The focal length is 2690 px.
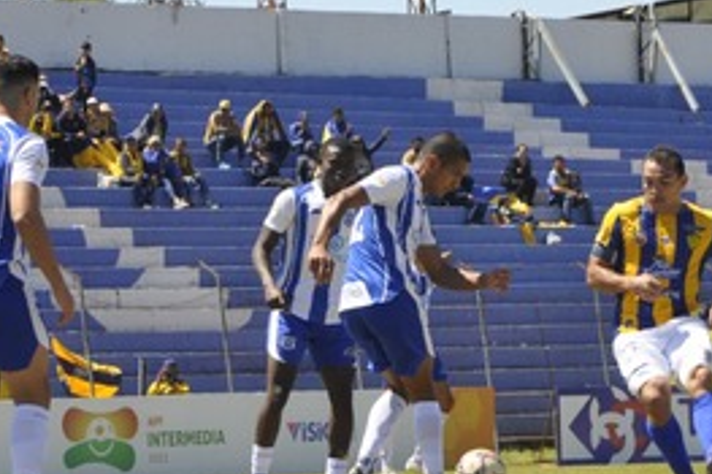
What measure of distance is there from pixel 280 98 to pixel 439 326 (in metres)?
9.47

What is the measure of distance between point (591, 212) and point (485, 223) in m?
1.93

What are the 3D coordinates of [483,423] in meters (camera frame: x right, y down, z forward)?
(1.48, 2.17, 31.31)

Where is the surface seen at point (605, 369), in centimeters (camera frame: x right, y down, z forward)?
(336, 179, 3633)

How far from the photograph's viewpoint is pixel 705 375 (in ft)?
50.9

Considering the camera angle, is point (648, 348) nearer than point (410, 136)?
Yes

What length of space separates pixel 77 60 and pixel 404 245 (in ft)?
97.0

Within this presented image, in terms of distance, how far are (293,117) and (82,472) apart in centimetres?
1560

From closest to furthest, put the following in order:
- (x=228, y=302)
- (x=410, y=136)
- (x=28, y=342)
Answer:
(x=28, y=342) → (x=228, y=302) → (x=410, y=136)

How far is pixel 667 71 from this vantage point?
49.6 meters

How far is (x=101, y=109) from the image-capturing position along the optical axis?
4019 cm

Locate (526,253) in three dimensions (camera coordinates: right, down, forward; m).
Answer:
(2.50, 0.24, 39.51)

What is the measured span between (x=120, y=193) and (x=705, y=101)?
14075 mm

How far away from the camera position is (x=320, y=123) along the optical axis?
145 ft

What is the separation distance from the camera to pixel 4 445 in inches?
1148

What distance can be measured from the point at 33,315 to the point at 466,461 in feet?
17.4

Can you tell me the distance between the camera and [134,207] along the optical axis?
127 ft

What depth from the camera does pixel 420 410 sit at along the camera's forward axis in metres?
16.0

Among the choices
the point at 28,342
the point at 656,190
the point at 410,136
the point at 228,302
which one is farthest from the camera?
the point at 410,136

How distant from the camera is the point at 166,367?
3292cm

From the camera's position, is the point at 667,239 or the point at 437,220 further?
the point at 437,220

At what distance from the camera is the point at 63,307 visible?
11.9 meters

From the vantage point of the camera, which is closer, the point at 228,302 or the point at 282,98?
the point at 228,302
